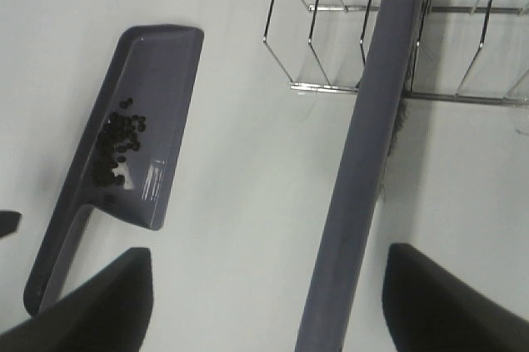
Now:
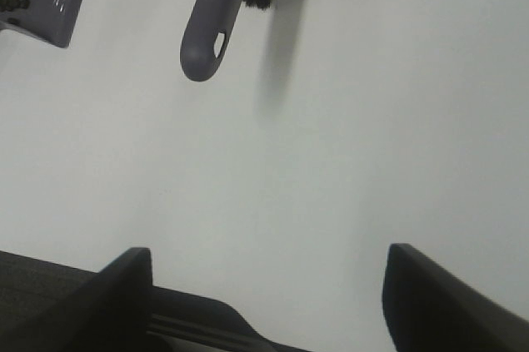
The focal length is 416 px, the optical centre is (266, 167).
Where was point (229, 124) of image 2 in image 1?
hidden
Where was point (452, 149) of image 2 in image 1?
out of view
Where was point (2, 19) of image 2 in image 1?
[98, 196]
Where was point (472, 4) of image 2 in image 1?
out of view
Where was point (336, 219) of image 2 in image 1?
out of view
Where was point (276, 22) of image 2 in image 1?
[386, 218]
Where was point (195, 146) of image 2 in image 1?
out of view
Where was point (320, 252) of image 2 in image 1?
out of view
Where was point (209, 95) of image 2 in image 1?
hidden
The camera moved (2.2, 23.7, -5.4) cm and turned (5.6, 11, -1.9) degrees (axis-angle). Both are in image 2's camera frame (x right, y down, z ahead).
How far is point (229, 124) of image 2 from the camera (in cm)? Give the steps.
In image 1: hidden, so can't triangulate
Depth by eye ≈ 42.2 cm
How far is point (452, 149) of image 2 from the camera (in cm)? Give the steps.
In image 1: out of view, so can't triangulate
Depth by eye ≈ 39.1 cm
